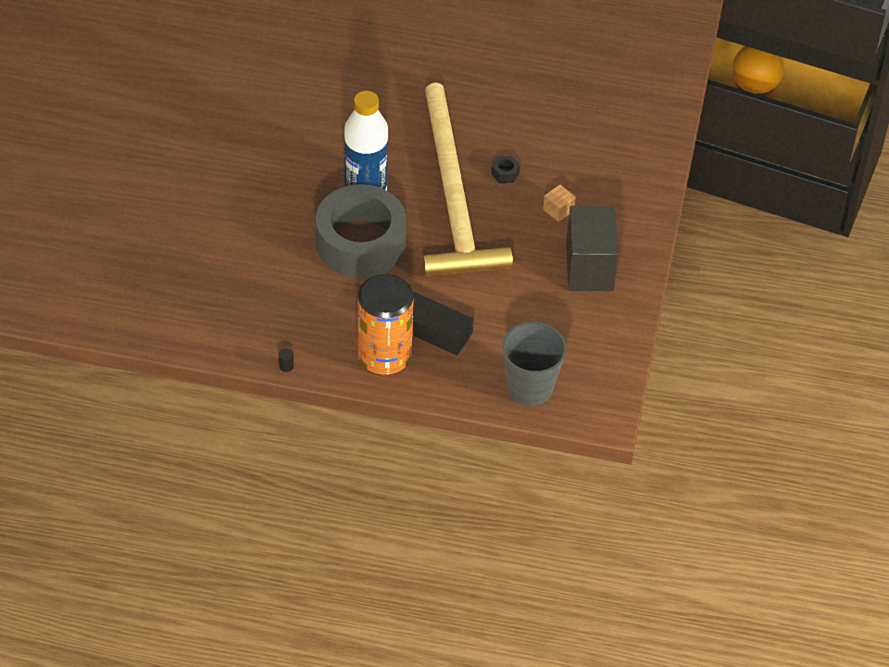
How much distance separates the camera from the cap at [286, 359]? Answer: 3.09 metres
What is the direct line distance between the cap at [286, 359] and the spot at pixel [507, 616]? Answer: 0.94 metres
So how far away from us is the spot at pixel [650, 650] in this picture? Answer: 3.87 metres
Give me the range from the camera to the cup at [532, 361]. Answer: 3.11 metres
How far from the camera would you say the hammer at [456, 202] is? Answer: 3.25 metres
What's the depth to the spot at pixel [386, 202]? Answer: 3.22 metres
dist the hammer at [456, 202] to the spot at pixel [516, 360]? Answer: 0.26 metres
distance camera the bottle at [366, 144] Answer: 3.18 metres
